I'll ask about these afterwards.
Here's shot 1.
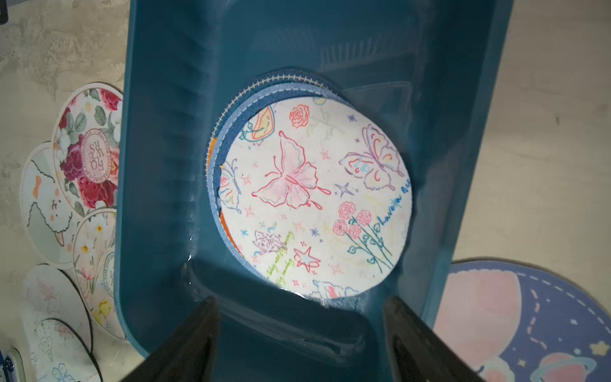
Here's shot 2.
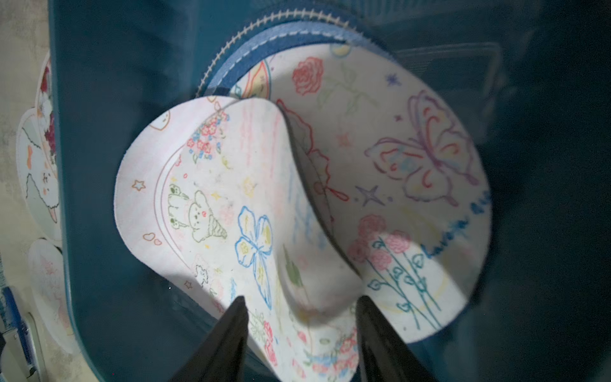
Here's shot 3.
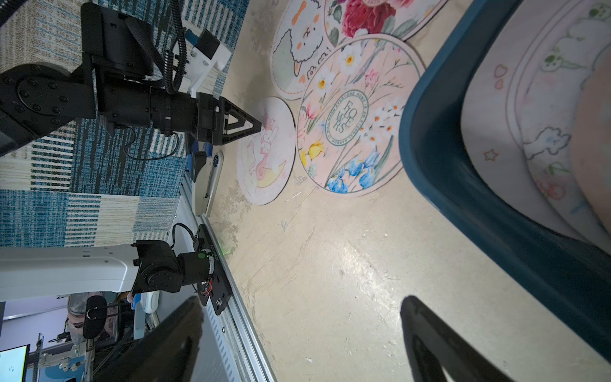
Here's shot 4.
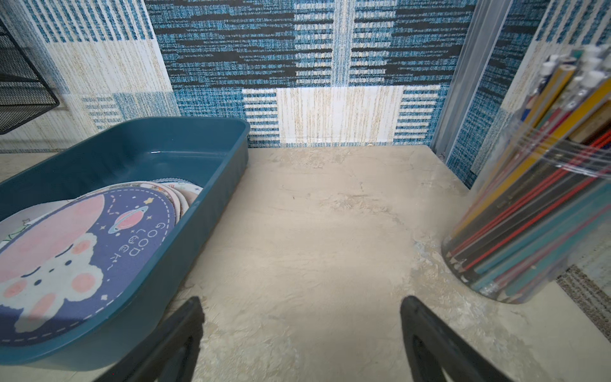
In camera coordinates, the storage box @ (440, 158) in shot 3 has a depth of 0.167 meters.
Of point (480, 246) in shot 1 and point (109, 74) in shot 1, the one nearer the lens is point (480, 246) in shot 1.
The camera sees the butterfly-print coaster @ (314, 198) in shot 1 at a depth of 0.203 meters.
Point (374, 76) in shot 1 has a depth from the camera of 0.186 meters.
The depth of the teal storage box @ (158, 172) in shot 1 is 0.209 meters.
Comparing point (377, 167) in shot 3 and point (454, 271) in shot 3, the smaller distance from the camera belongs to point (454, 271) in shot 3.
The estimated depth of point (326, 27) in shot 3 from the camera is 0.299 meters.
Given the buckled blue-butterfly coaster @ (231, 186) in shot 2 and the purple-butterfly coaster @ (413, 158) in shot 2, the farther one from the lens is the buckled blue-butterfly coaster.
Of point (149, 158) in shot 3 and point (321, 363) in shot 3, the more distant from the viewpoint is point (149, 158) in shot 3.
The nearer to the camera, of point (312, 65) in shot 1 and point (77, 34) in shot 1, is point (312, 65) in shot 1.
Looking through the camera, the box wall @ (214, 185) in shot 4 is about 0.242 meters away.
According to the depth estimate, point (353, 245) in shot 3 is 0.250 meters from the camera.
